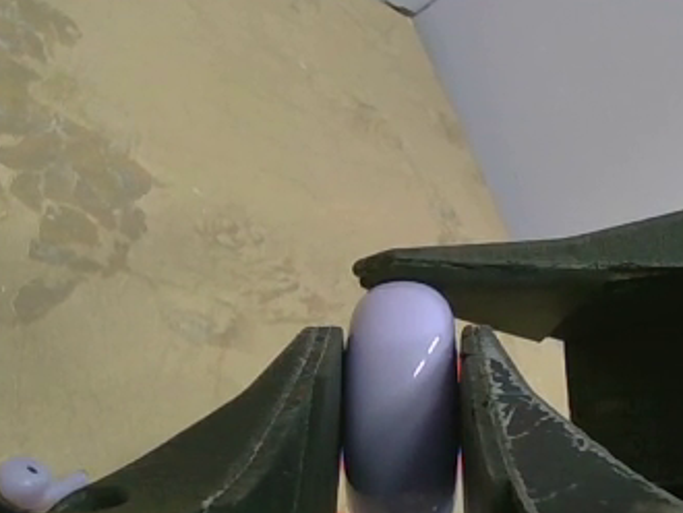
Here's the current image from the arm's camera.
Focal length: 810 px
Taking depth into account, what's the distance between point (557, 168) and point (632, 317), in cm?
About 66.2 centimeters
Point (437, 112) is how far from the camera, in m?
About 0.807 meters
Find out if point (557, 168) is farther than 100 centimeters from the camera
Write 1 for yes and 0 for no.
0
